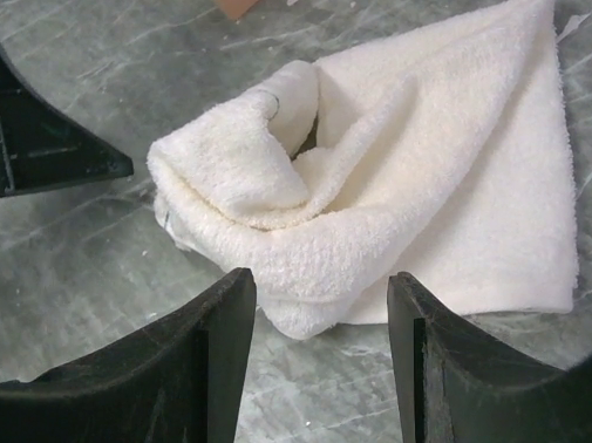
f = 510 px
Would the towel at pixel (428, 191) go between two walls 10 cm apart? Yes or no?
no
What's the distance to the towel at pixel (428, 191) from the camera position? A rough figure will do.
29 cm
